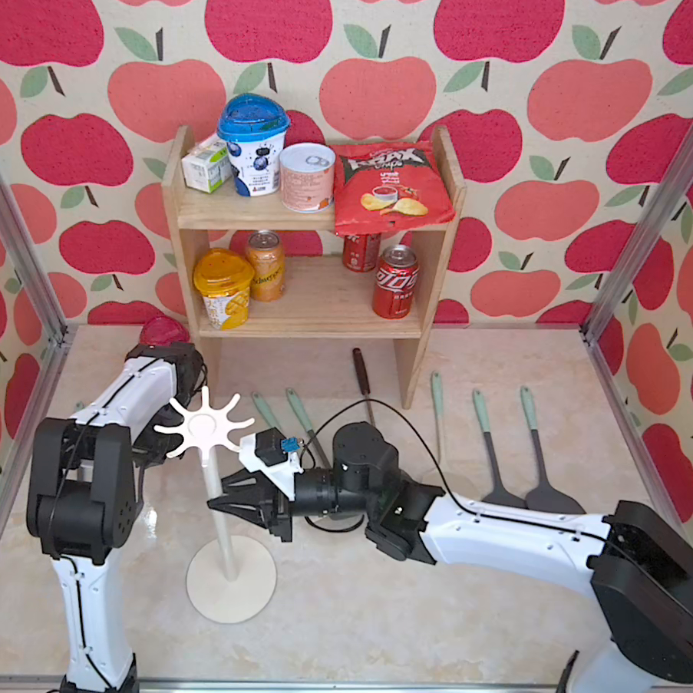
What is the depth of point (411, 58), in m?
0.867
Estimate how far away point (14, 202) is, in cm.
104.2
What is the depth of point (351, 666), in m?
0.808
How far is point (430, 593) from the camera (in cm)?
87.7
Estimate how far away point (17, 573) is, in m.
0.902
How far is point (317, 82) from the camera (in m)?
0.895
